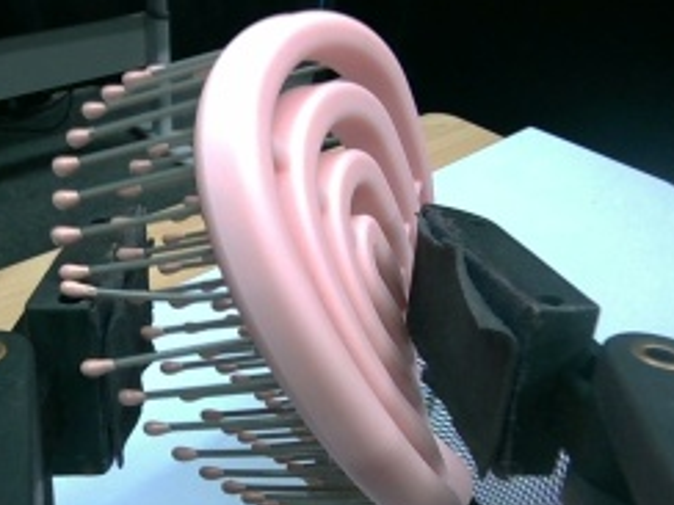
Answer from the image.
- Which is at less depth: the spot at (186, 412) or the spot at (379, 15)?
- the spot at (186, 412)
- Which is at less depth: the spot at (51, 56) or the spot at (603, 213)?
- the spot at (603, 213)
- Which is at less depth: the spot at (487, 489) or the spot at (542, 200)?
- the spot at (487, 489)
